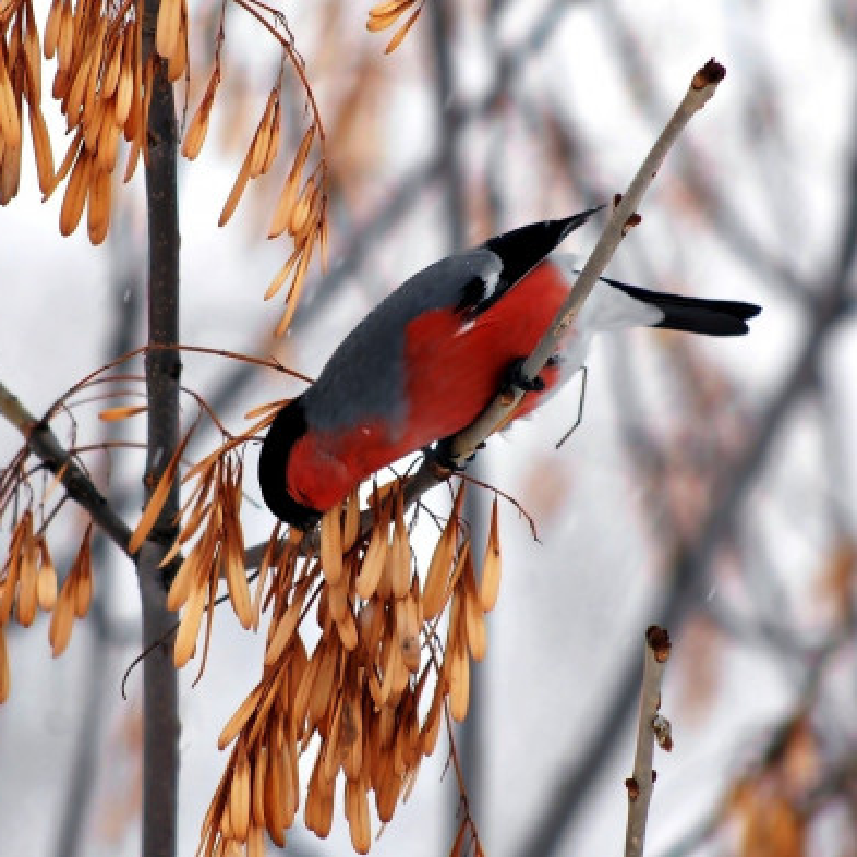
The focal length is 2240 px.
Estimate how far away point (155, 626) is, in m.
0.566
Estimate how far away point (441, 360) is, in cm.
68.2
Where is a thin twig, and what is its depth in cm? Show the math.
Pixel: (568, 308)
Endpoints: (249, 565), (725, 73)
Size in pixels = √((725 - 249)² + (565 - 73)²) = 685 px
Actual size ≈ 16.2 cm
Distance = focal length · actual size / size in pixels = 2240 · 16.2 / 685 = 53.0 cm
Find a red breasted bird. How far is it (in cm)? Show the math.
Pixel: (452, 363)
Endpoints: (260, 459), (753, 306)
Size in pixels = √((753 - 260)² + (459 - 306)²) = 516 px
Actual size ≈ 15.7 cm
Distance = focal length · actual size / size in pixels = 2240 · 15.7 / 516 = 68.2 cm
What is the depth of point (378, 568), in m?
0.542
